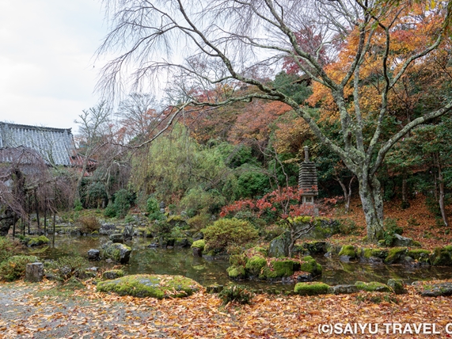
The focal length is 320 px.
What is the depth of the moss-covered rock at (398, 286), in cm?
529.3
